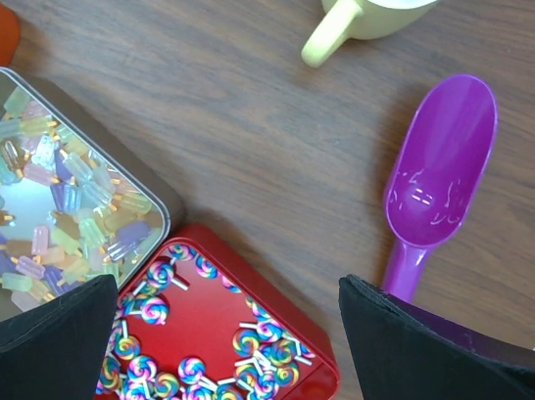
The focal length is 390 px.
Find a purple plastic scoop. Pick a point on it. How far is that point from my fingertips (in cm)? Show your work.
Where the fingertips would meet: pixel (225, 282), depth ~ 14.9 cm
Purple plastic scoop: pixel (438, 171), depth ~ 28.8 cm
Forward = object depth - fingertip depth = 28.8 - 14.9 = 13.9 cm
Right of the fingertips ~ 15.9 cm
Down from the fingertips ~ -6.6 cm
Total distance = sqrt(forward**2 + right**2 + down**2) = sqrt(13.9**2 + 15.9**2 + (-6.6)**2) = 22.1 cm
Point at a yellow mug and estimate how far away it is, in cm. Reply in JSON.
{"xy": [360, 17], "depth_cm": 22.2}
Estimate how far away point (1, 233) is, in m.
0.364
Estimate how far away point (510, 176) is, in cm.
31.3
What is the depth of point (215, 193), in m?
0.341
